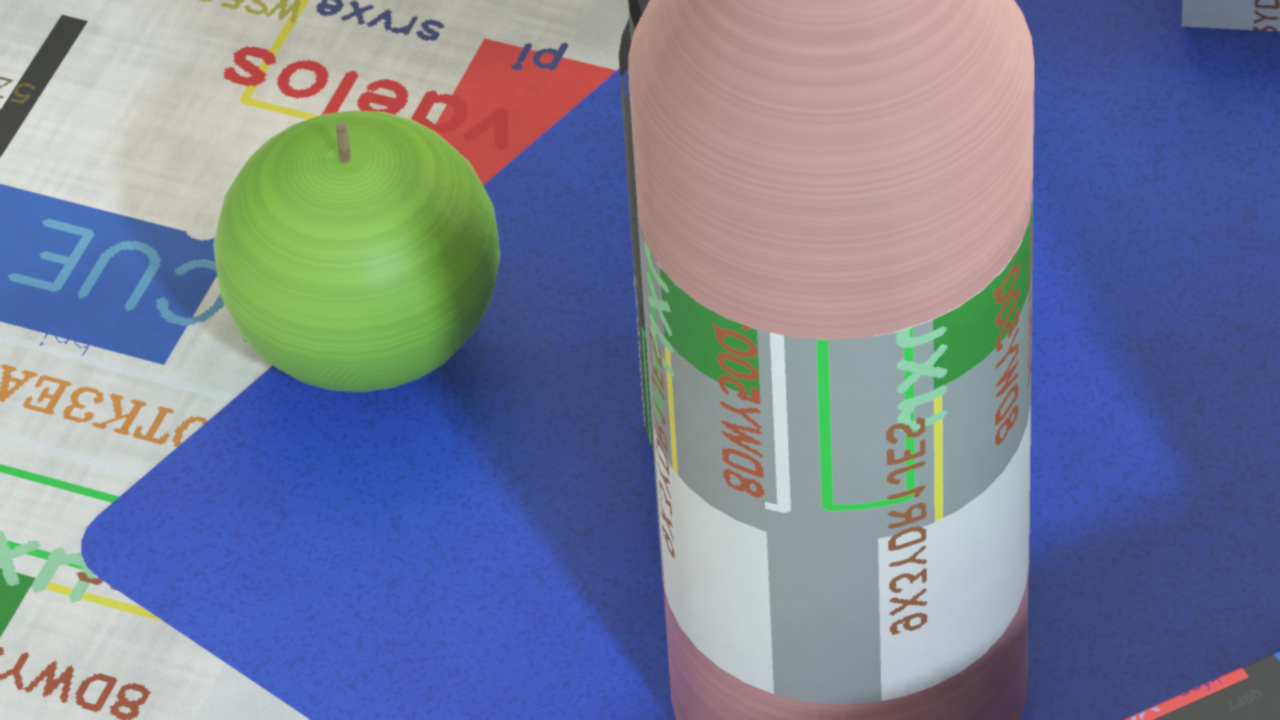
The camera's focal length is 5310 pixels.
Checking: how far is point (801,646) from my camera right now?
41.9 inches
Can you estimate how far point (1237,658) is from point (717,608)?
5.0 inches
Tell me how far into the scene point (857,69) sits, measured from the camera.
37.7 inches
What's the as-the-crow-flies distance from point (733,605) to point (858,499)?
1.9 inches
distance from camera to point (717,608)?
42.1 inches
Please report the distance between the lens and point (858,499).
40.5 inches
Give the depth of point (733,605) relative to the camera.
42.0 inches
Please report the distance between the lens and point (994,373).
40.3 inches
